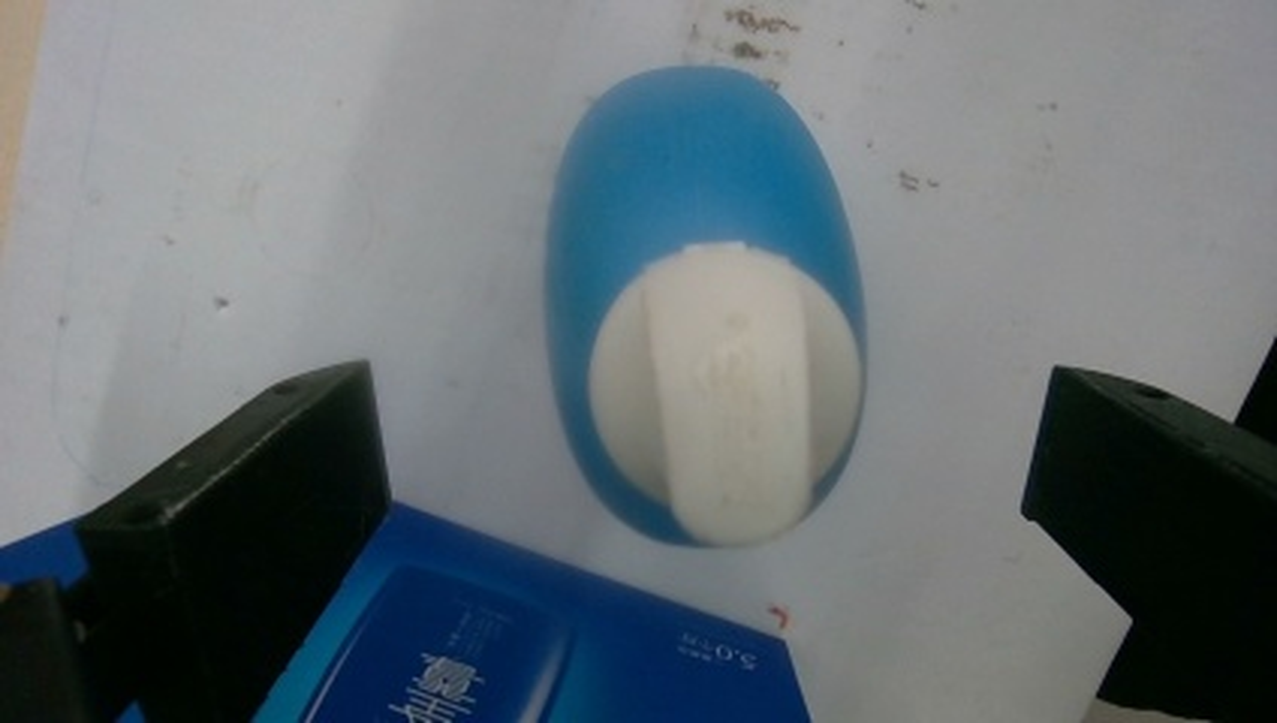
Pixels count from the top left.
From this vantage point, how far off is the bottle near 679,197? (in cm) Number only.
9.3
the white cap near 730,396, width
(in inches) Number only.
1.3
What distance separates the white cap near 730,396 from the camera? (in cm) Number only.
7.0
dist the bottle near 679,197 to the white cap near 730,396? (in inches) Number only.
1.4
